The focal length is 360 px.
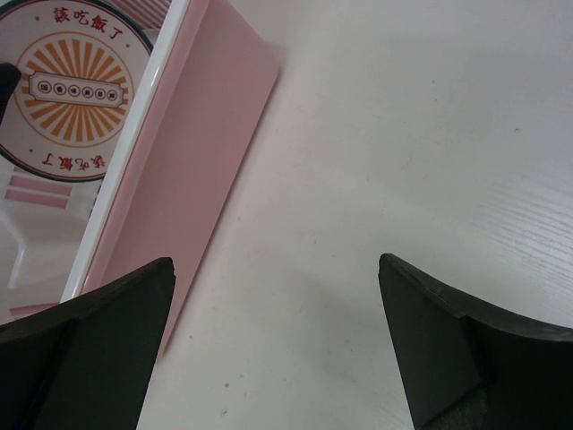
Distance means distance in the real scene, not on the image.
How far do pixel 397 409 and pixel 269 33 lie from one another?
38.8 centimetres

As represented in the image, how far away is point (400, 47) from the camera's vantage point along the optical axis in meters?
0.308

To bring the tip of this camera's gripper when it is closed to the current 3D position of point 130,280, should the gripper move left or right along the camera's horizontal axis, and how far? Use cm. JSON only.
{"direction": "left", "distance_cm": 4.5}

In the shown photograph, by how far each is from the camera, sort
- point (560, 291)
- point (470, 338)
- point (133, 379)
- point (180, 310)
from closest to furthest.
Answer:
point (470, 338), point (133, 379), point (560, 291), point (180, 310)

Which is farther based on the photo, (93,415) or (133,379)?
(133,379)

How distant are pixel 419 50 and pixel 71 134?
335mm

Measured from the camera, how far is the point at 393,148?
0.299 m

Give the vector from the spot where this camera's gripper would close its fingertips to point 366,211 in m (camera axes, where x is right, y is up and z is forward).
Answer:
(0.073, 0.024, 0.156)

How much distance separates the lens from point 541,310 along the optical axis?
23.0cm

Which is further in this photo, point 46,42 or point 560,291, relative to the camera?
point 46,42

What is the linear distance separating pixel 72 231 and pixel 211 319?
255mm

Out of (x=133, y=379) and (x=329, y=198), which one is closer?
(x=133, y=379)

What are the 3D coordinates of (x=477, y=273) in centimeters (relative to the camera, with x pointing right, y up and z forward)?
(13.6, -4.0, 25.3)

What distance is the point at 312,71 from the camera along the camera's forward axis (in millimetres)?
355

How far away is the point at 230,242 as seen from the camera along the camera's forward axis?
0.383 metres

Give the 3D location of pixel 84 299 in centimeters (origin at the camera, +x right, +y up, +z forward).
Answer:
(-5.6, -2.3, 9.7)

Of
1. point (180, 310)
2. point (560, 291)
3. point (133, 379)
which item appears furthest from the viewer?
point (180, 310)

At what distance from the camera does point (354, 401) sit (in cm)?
28.8

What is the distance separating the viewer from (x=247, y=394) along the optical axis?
1.136ft

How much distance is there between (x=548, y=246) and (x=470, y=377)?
0.685 feet

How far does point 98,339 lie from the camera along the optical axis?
9.0 cm

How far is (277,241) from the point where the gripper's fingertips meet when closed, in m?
0.201

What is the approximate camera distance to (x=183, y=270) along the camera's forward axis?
1.218 ft

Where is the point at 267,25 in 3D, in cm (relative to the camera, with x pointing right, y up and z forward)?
(-2.4, 21.6, 39.6)

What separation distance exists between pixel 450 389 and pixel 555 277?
0.199m

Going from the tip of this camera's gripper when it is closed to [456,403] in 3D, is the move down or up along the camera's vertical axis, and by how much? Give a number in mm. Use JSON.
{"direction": "down", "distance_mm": 24}

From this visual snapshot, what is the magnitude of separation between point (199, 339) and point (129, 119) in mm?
246
